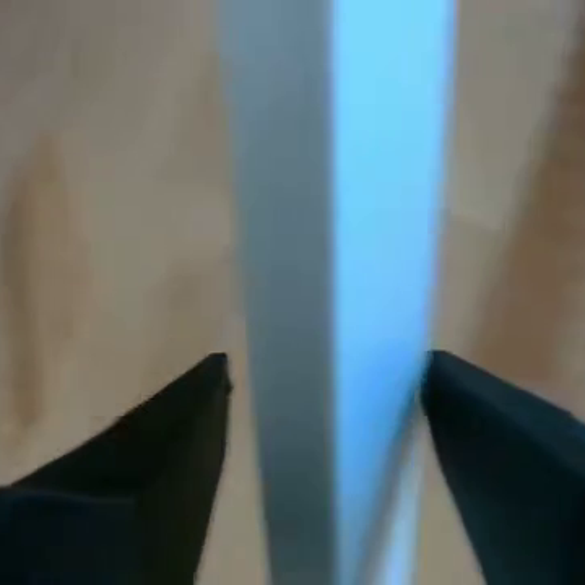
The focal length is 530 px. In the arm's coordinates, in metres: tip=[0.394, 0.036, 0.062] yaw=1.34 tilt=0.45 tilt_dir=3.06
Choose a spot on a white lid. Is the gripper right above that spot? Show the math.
White lid: pixel (337, 244)
Going straight down, the gripper lands at: (347, 381)
Offset right in the image ~ -0.002 m
Offset up in the image ~ 0.023 m
Image right, in the arm's axes = (cos(yaw), sin(yaw)) = (cos(1.34), sin(1.34)) = (0.229, 0.973)
Image up, in the arm's axes = (-sin(yaw), cos(yaw)) = (-0.973, 0.229)
Move = offset right * image right + offset up * image up = -0.002 * (0.229, 0.973) + 0.023 * (-0.973, 0.229) = (-0.023, 0.003) m
Goal = tip + move = (0.394, 0.036) + (-0.023, 0.003) = (0.371, 0.039) m
Length of the move = sqrt((-0.023)**2 + 0.003**2) = 0.023 m
Lined up (within 0.02 m)? 0.023 >= 0.02, so no
